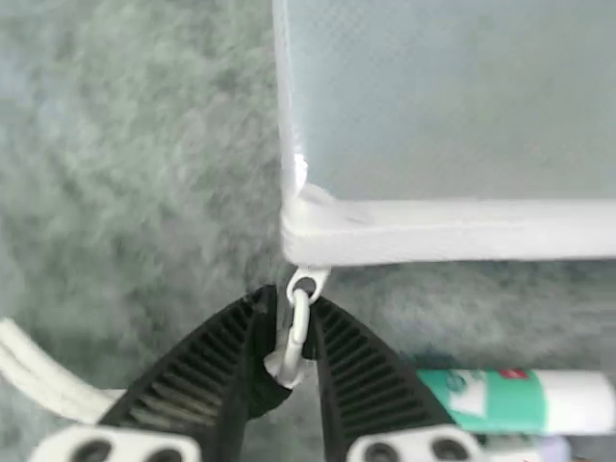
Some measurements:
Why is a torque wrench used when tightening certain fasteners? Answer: It allows a fastener to be tightened to a specified torque, which helps to prevent both loosening and damage.
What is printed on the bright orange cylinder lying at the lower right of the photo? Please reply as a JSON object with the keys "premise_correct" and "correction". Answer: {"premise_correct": false, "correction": "The cylindrical object at the lower right is green and white, not bright orange."}
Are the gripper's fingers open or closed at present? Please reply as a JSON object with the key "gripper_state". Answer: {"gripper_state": "closed"}
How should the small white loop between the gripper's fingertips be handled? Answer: It should be held with a gentle but secure grip and pulled slowly, so that it neither slips nor tears.
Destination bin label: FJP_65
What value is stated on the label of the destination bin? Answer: FJP_65
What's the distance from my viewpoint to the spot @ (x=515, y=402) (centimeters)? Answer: 14.0
